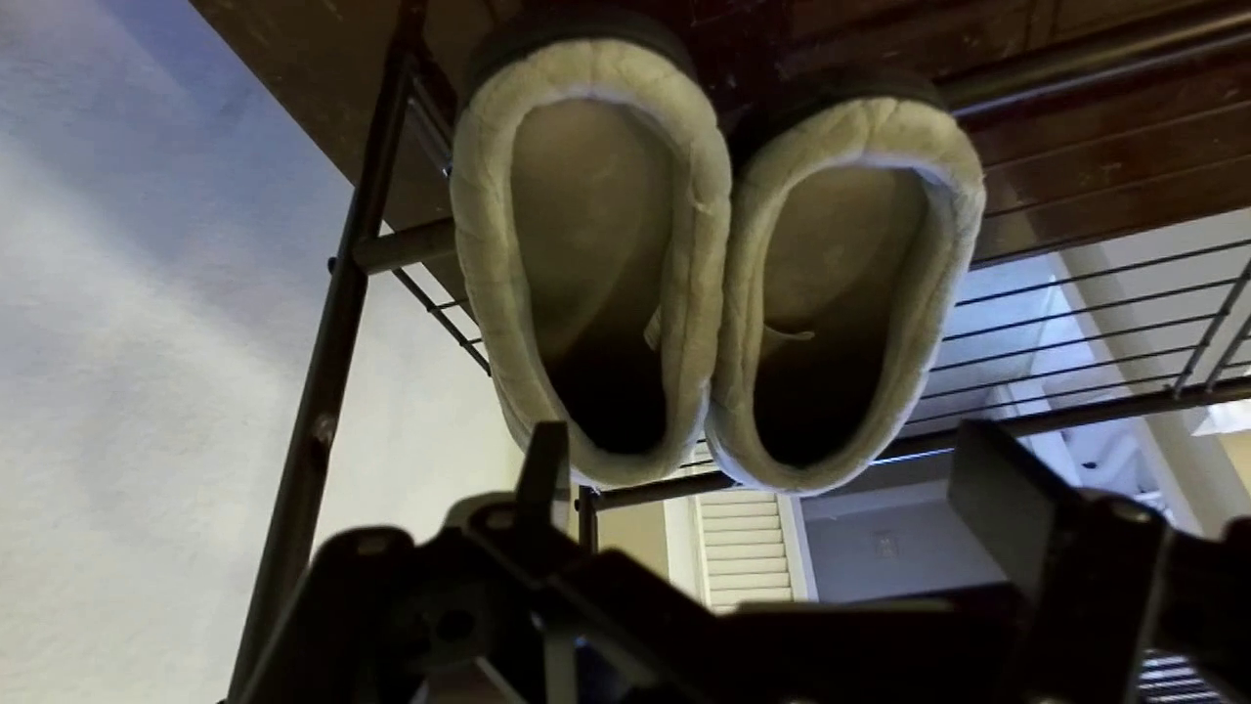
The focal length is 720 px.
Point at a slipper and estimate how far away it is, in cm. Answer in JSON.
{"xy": [588, 150], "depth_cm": 21.7}
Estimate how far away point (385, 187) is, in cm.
33.1
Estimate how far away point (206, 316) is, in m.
0.641
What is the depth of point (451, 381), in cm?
105.2
